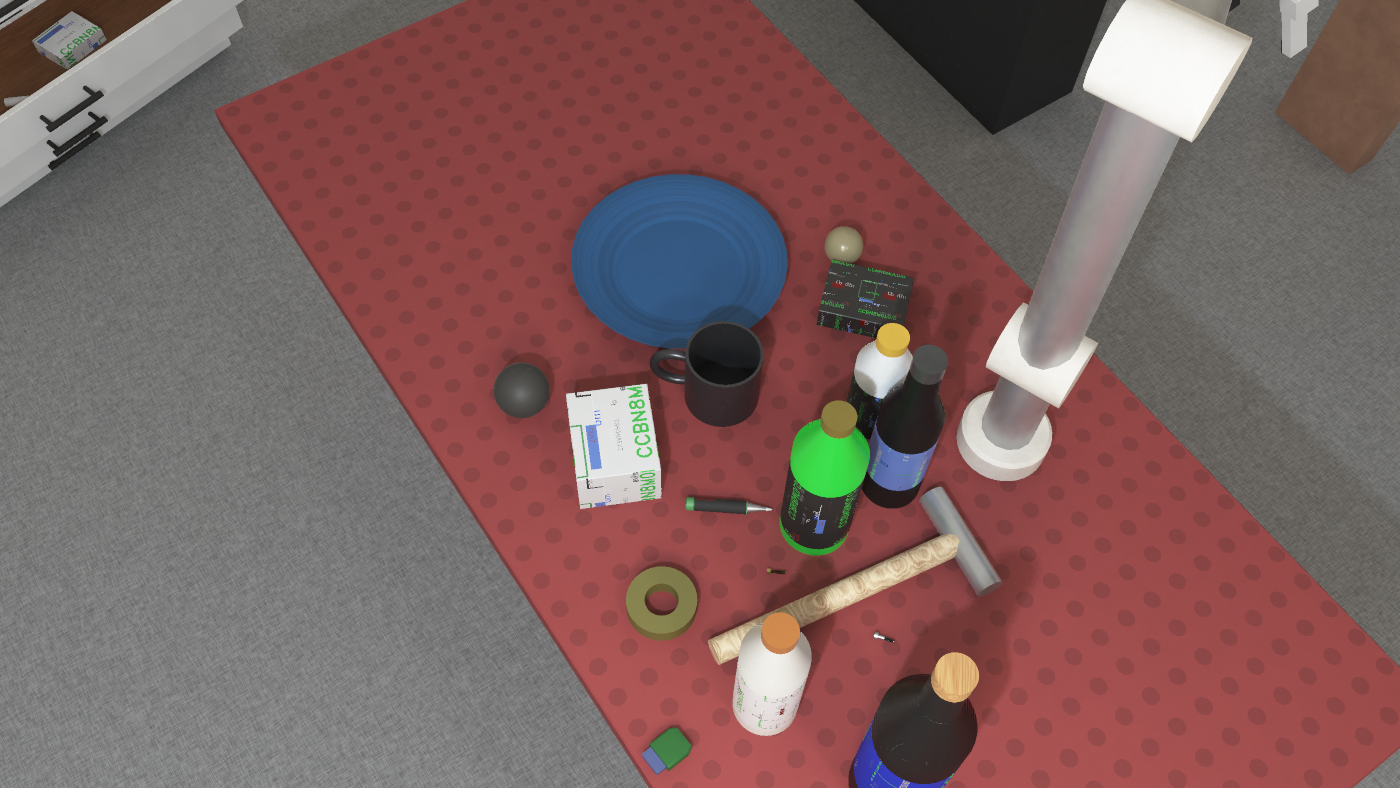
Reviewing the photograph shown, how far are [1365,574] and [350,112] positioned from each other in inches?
63.61

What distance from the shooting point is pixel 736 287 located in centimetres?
140.7

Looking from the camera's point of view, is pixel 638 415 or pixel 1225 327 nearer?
pixel 638 415

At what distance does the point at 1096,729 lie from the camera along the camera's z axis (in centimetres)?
117.1

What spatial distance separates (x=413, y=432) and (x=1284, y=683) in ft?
4.37

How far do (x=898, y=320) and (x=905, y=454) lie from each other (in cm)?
22.4

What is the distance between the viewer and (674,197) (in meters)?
1.46

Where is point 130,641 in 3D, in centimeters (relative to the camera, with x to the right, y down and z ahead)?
(-82.6, 35.9, 186.6)

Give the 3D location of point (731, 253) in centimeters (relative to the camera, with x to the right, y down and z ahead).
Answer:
(3.5, -15.6, 143.0)

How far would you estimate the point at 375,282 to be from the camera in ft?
4.61

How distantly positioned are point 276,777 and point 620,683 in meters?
0.82

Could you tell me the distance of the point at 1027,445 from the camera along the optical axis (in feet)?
4.20

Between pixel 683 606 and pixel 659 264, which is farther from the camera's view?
pixel 659 264

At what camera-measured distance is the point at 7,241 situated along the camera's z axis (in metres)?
2.23

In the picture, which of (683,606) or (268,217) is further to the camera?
(268,217)

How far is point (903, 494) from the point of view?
49.35 inches

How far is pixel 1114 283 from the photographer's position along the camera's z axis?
87.93 inches
